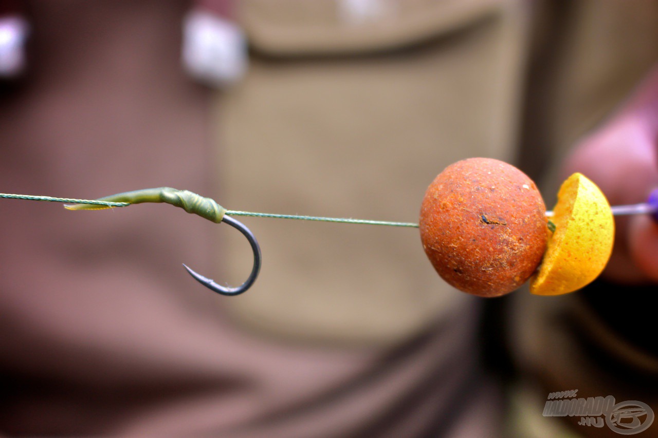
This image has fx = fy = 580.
Operator: Estimate the true distance between the fishing hook at pixel column 195, row 209 and the round orange bait ball at pixel column 483, row 226.
Robot: 40 mm
Operator: Estimate the true distance between the spot at pixel column 608, row 169 and the yellow boilie half at pixel column 576, row 239.
Robot: 49 mm
Operator: Estimate the true distance between the spot at pixel column 583, row 259 and the spot at pixel column 513, row 234.
Robot: 11 mm
Operator: How much farther from the viewer is the spot at pixel column 608, row 169 than the fishing hook at pixel column 195, row 209?
Robot: 41 mm
Operator: distance from camera to the yellow boilie half at pixel column 576, row 239?
Robot: 81 mm
